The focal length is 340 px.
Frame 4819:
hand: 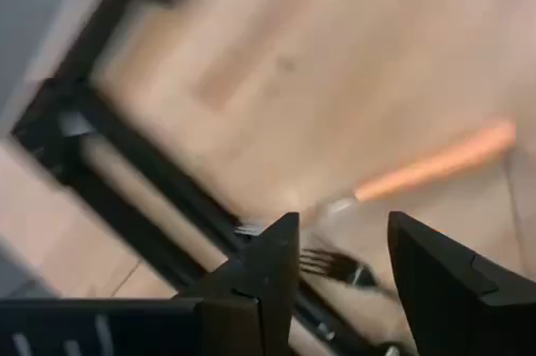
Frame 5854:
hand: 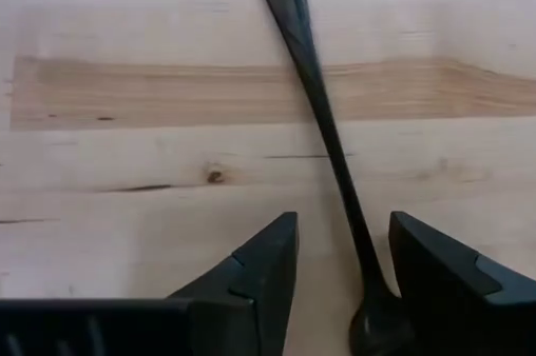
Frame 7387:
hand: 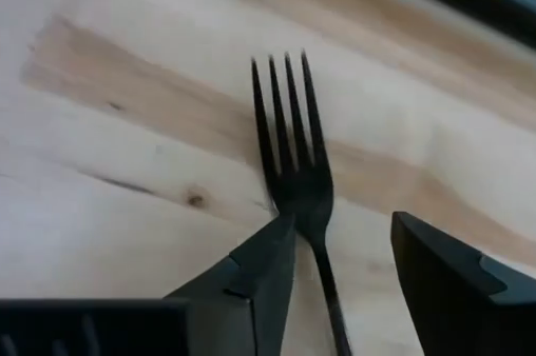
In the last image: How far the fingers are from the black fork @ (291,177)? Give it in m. 0.030
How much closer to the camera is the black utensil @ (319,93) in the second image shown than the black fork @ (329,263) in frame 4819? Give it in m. 0.147
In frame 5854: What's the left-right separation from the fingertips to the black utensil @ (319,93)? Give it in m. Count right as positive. -0.009
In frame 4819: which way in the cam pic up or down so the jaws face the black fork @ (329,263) down
